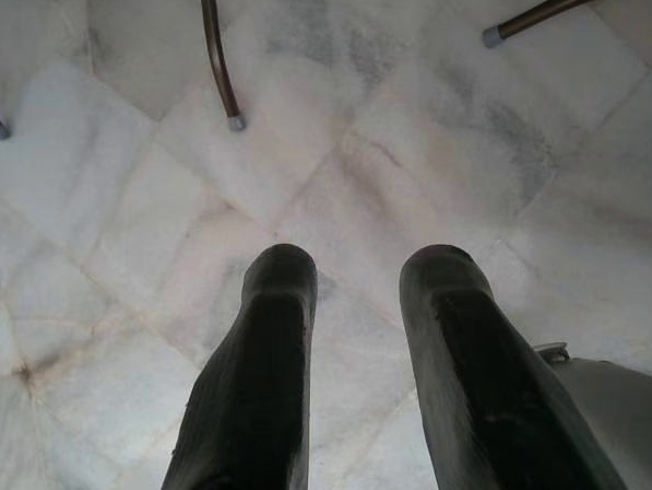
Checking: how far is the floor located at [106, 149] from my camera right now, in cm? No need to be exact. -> ~80cm.
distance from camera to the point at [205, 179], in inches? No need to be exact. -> ~29in.
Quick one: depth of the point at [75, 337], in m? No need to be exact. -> ~0.79m.
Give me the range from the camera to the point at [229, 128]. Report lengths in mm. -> ~742mm.
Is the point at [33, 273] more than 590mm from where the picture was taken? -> Yes.
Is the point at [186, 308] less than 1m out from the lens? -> Yes.
